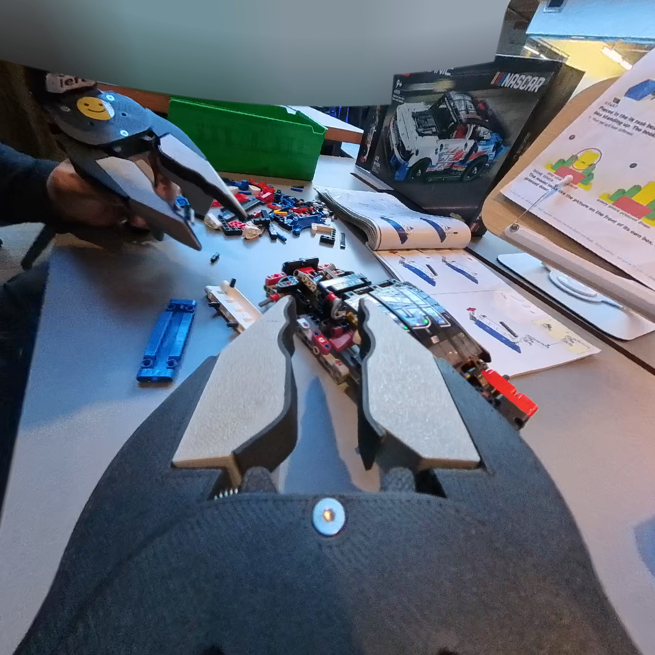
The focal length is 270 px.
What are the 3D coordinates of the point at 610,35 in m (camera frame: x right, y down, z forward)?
(4.779, -4.923, 4.636)

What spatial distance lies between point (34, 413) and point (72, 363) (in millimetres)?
39

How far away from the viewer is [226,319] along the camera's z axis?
0.853 feet

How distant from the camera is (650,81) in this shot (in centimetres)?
34.8

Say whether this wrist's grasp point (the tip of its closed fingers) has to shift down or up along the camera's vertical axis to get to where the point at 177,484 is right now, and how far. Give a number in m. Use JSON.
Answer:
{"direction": "down", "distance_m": 0.047}

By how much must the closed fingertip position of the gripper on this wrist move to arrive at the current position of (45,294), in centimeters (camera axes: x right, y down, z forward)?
(-24.4, -1.4, 8.5)

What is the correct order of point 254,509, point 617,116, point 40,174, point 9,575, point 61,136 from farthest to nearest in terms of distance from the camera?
point 617,116, point 40,174, point 61,136, point 9,575, point 254,509

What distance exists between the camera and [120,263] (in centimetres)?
28.6

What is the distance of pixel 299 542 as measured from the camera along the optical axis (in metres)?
0.046

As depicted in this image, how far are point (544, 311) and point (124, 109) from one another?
550mm

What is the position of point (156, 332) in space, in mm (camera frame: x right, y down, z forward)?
(-139, 4, 222)

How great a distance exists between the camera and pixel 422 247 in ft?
1.476

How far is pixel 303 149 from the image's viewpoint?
56.0cm

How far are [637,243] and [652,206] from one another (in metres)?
0.047

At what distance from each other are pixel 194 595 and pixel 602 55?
28.038 feet

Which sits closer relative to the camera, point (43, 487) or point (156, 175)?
point (43, 487)

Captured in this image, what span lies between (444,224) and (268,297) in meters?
0.340

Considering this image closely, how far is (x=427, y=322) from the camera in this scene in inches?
7.98

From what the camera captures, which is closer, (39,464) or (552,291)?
(39,464)

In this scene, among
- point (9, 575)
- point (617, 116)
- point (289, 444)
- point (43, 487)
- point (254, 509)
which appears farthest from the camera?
point (617, 116)

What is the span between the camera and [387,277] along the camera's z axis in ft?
1.236

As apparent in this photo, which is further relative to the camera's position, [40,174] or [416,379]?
[40,174]

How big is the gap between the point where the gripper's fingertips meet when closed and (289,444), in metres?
0.092

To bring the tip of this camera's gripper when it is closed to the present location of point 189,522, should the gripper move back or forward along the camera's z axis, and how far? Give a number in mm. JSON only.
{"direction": "back", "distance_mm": 104}

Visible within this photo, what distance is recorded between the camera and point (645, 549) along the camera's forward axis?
0.183 meters

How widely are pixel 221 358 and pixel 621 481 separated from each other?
12.39 inches

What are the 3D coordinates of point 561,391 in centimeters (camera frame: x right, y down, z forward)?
(23.8, 6.5, 28.0)
